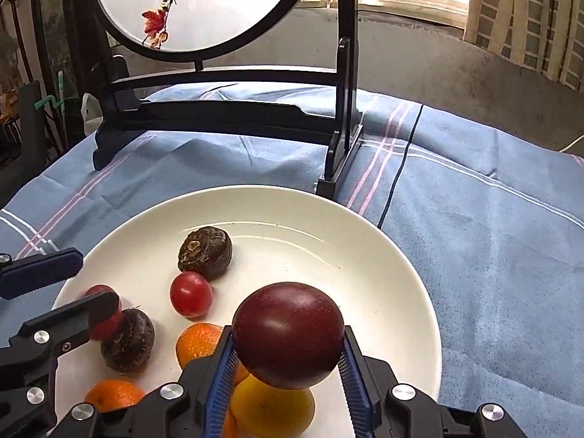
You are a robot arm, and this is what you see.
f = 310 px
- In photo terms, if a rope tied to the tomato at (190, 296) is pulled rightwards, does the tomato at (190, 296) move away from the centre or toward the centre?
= toward the centre
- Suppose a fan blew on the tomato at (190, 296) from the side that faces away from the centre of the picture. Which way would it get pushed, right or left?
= right
